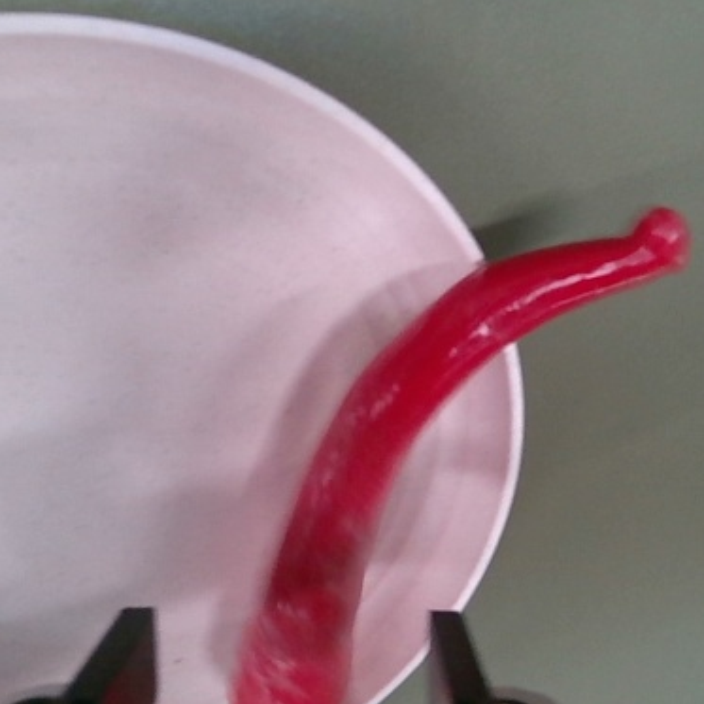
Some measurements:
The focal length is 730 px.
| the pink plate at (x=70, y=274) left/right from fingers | Left: 0.05 m |
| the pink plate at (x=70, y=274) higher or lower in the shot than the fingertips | Higher |
